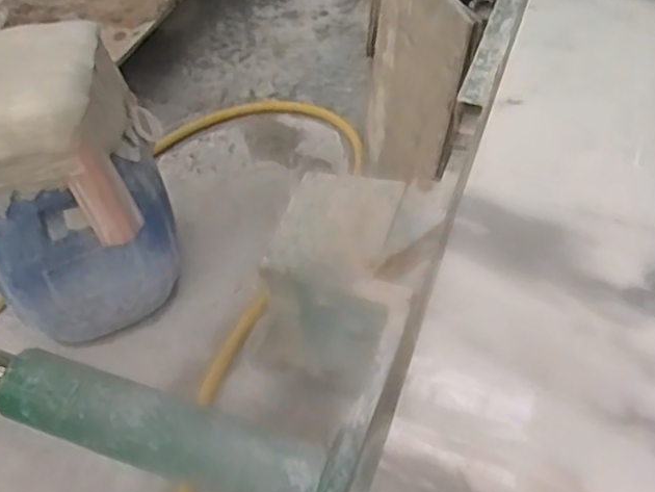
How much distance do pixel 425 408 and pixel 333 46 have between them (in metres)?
1.806

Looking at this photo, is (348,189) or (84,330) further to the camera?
(84,330)

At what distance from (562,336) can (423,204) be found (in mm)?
660

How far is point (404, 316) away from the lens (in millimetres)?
795

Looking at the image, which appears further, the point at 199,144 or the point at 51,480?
the point at 199,144

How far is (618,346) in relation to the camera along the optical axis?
0.673 meters

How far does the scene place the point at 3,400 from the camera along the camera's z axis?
0.840 meters

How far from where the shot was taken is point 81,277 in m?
1.447

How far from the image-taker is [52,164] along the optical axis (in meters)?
1.201

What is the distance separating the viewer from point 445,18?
4.066 ft

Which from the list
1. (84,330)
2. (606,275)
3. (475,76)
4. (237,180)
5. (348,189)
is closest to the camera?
(606,275)

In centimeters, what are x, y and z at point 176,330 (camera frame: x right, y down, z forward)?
(-35.3, 19.5, 164.9)

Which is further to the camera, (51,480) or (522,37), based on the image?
(51,480)

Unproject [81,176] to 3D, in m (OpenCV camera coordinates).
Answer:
(-0.438, -0.124, 1.242)

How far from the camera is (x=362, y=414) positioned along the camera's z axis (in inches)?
27.93

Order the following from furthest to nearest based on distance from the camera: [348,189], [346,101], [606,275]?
[346,101] > [348,189] > [606,275]

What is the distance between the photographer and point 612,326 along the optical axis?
68.8cm

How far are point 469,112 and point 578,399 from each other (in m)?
0.487

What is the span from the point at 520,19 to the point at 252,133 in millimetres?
1117

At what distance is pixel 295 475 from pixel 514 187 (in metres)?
0.413

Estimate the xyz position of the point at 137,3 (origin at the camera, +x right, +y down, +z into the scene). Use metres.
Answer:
(-0.601, -0.768, 2.190)

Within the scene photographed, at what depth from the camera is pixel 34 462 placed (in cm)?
141.6

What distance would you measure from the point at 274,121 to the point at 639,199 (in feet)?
4.522
